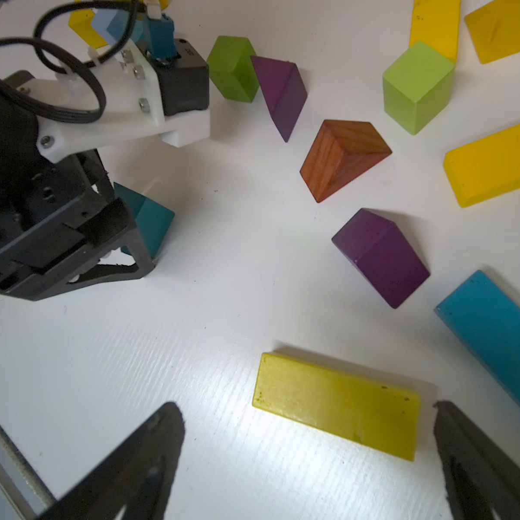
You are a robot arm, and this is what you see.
Q: Measure the gap from the fingertips to the purple wedge.
A) 9 cm
B) 13 cm
A: A
Q: what's the forward distance to the yellow bar from the fingertips along the approach axis
A) 3 cm
B) 4 cm
A: B
Q: Does the yellow bar lie left or right of the jaws?
A) right
B) left
A: A
